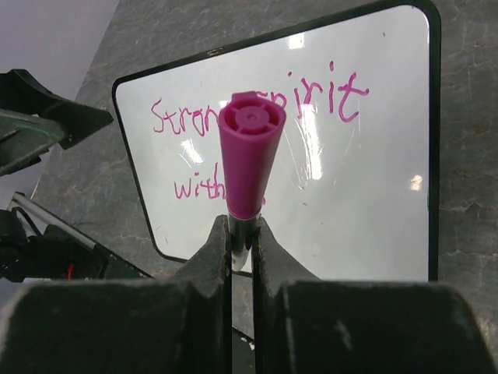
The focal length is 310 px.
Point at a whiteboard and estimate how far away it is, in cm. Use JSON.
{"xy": [346, 208], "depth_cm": 22.7}
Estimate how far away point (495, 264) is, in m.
0.229
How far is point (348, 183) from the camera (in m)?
0.219
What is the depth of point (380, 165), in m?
0.204
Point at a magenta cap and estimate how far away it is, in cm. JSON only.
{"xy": [251, 121], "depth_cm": 5.8}
